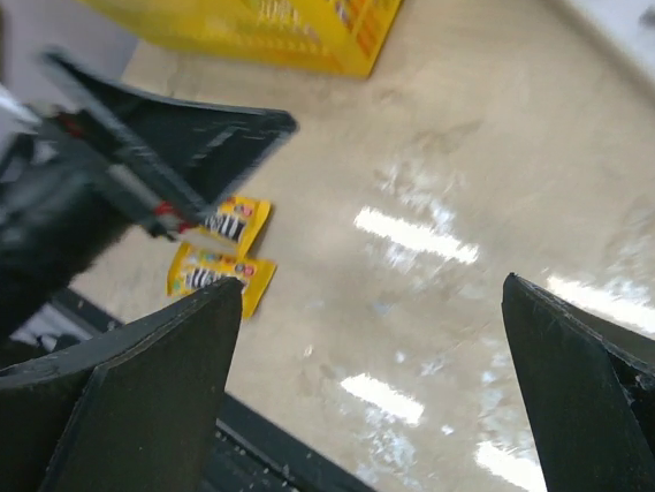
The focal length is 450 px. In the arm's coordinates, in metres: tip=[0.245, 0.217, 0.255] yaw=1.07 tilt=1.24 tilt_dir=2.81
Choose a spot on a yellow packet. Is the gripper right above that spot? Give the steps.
Yellow packet: at (197, 267)
Where the gripper would land: (507, 343)
Offset right in the picture ~ -0.312 m
Offset up in the picture ~ 0.087 m
Picture right, in the arm's axes = (cos(yaw), sin(yaw)) = (cos(1.07), sin(1.07)) = (0.480, 0.877)
Picture up, in the arm's axes = (-sin(yaw), cos(yaw)) = (-0.877, 0.480)
Move = offset right * picture right + offset up * picture up = -0.312 * (0.480, 0.877) + 0.087 * (-0.877, 0.480) = (-0.226, -0.232) m
New position = tip + move = (0.245, 0.217) + (-0.226, -0.232) = (0.019, -0.015) m
Length of the move = sqrt((-0.226)**2 + (-0.232)**2) = 0.324 m
Lined up (within 0.02 m)? 0.324 >= 0.02, so no
